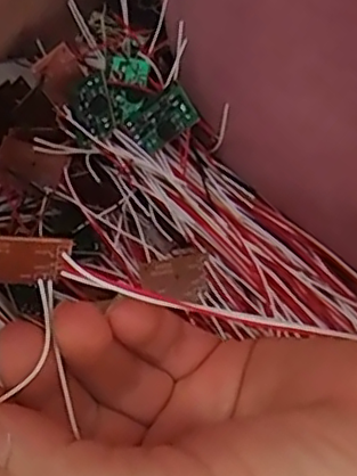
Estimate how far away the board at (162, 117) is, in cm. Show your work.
Edge pixels: (132, 139), (190, 99)
Physical size ≈ 2.8 cm
Size in pixels = sqrt((190 - 132)^2 + (139 - 99)^2) = 70 px
Focal length ≈ 670 px
Distance = focal length * physical size / size in pixels = 670 * 2.8 / 70 = 26.8 cm
